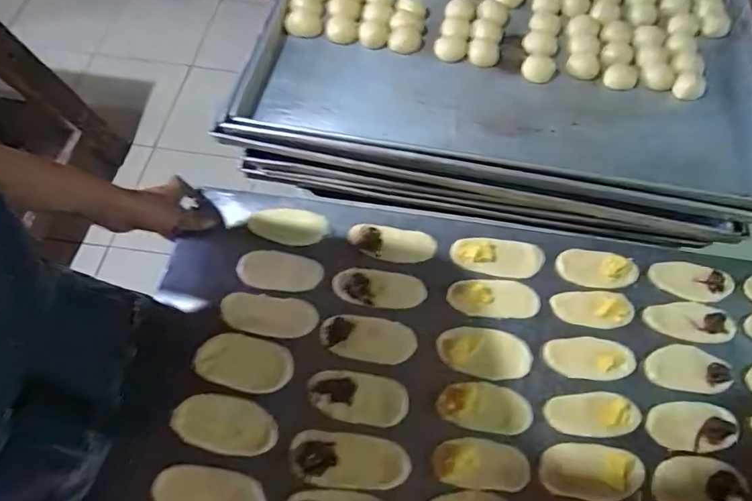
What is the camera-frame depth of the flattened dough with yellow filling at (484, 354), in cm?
55.5
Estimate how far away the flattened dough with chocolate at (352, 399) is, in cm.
52.2
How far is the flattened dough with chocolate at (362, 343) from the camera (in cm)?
54.9
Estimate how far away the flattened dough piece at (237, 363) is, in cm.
52.7
